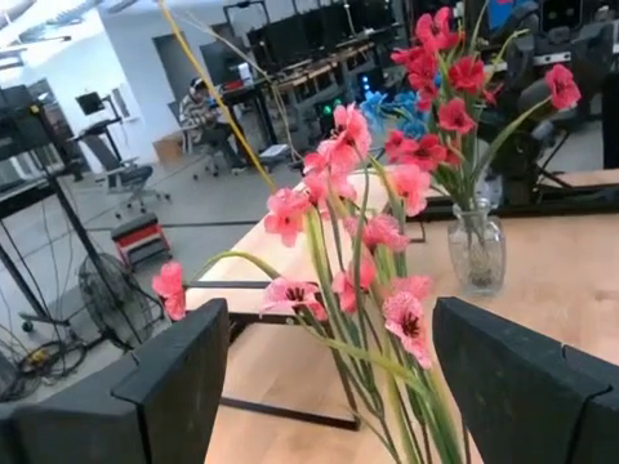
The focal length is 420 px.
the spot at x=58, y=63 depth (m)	4.83
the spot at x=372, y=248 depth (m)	0.22
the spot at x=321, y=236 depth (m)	0.24
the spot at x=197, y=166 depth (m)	5.22
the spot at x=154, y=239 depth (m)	3.13
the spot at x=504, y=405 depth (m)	0.08
